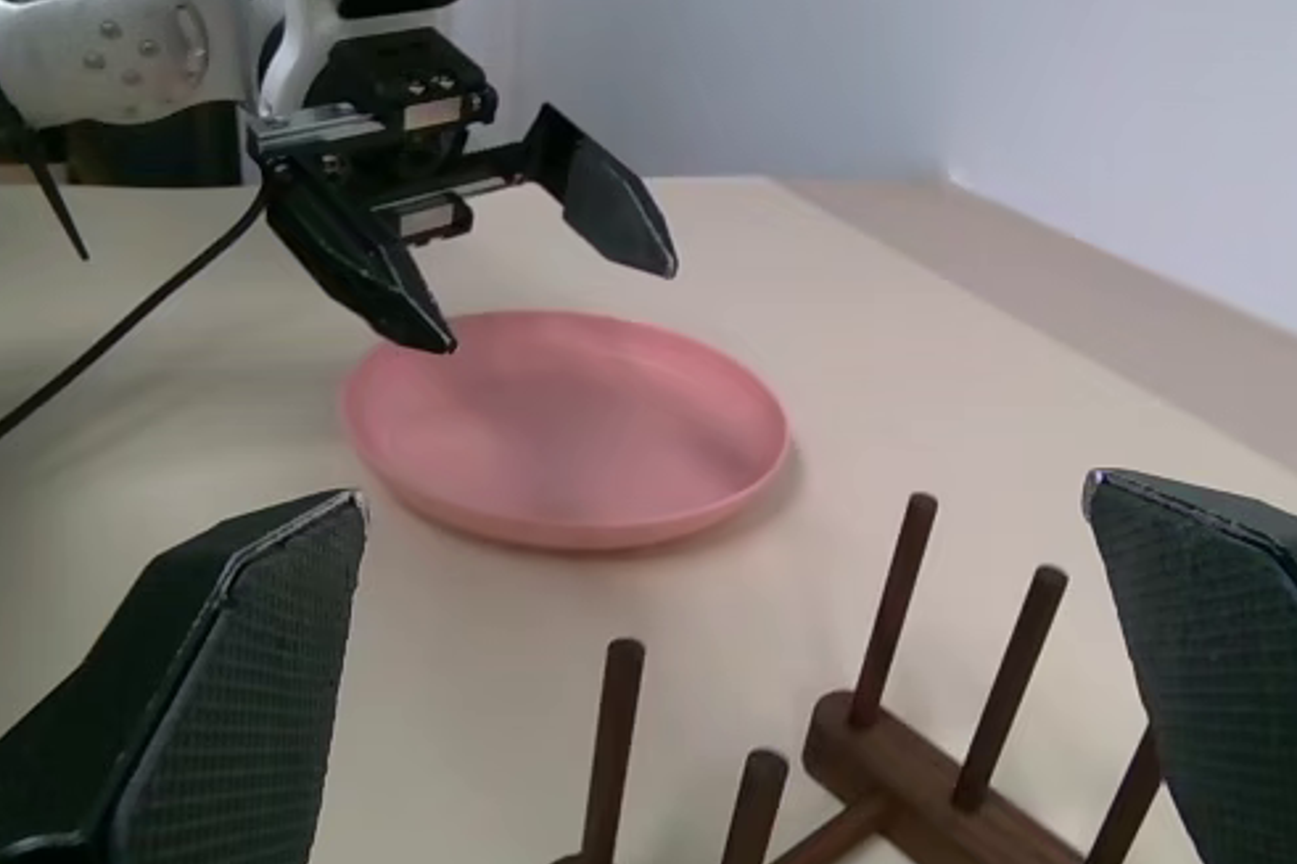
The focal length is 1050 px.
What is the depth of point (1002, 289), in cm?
70.1
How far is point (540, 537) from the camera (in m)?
0.36
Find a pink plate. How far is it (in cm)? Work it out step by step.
Position in the image: (577, 437)
Edges: (350, 432), (791, 432)
Span in pixels = 791 - 350 = 441 px
True span ~ 18.0 cm
Distance from the camera = focal length * true span / span in pixels = 1050 * 18.0 / 441 = 42.9 cm
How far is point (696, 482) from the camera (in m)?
0.42
